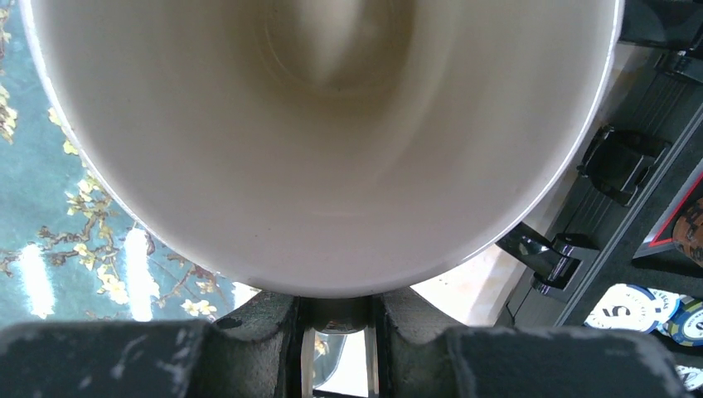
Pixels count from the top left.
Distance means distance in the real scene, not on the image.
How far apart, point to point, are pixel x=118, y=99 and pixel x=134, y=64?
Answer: ~10 mm.
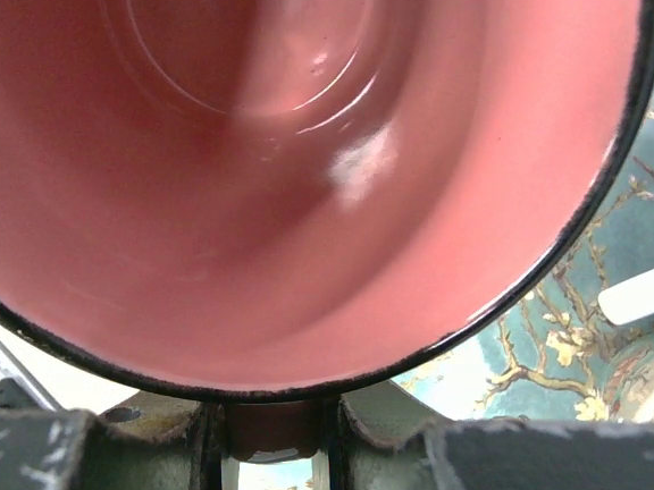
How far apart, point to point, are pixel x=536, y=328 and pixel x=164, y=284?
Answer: ~255 mm.
